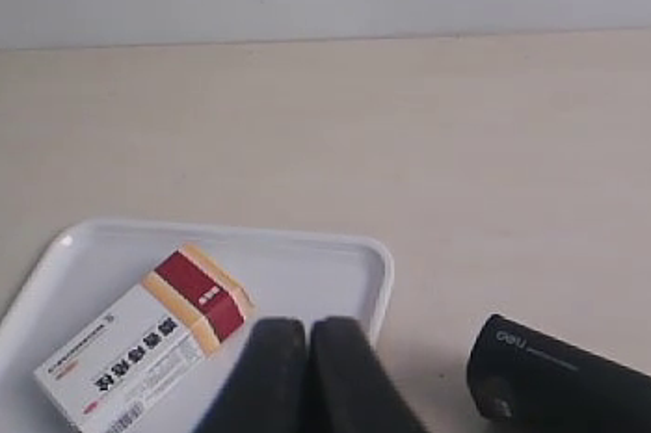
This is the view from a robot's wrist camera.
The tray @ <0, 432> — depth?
I'd estimate 0.575 meters.

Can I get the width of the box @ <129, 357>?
Maybe 0.062 meters.

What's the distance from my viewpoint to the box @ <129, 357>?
The camera is 0.539 meters from the box @ <129, 357>.

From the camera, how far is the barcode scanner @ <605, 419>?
0.413 meters or so.

